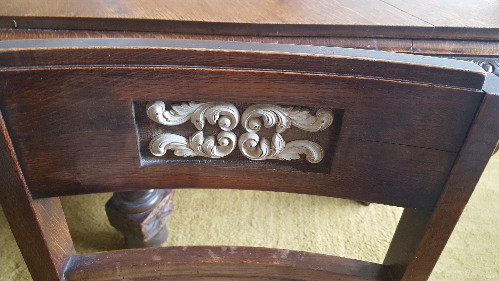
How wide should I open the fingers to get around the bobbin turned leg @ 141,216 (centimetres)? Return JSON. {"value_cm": 11.0}
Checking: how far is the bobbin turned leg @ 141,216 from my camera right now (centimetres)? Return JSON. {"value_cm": 87.1}
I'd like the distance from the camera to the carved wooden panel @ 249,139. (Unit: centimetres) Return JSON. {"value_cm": 41.9}
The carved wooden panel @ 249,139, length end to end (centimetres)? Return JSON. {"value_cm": 16.7}
